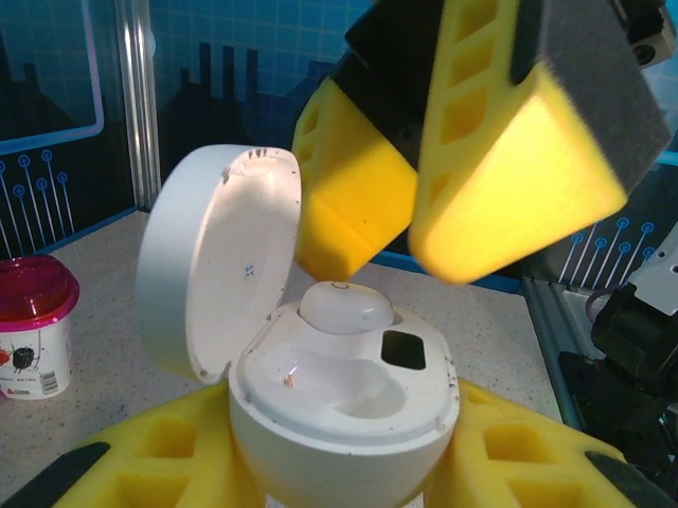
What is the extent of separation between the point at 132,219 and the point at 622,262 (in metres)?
0.839

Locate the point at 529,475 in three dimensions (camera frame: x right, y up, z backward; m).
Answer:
(0.029, -0.033, -0.061)

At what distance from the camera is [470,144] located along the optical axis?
0.073 metres

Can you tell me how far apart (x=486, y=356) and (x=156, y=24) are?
0.737 meters

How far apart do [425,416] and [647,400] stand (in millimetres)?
434

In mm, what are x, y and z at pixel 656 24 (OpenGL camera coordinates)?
(83, 60, -107)

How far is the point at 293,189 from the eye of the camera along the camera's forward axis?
9.2 centimetres

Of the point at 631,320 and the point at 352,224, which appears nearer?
the point at 352,224

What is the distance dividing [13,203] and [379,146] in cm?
64.4

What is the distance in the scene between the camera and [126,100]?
2.382ft

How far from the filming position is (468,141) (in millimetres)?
74

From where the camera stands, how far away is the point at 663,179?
0.604 metres

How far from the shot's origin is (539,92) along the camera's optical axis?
0.065 m

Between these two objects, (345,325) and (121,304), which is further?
(121,304)

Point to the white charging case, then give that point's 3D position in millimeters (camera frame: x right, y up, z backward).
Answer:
[344, 423], at (1, -26, -64)

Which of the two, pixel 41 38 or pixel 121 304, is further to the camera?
pixel 41 38

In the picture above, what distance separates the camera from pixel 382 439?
0.205 ft

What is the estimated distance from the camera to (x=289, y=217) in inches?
3.69
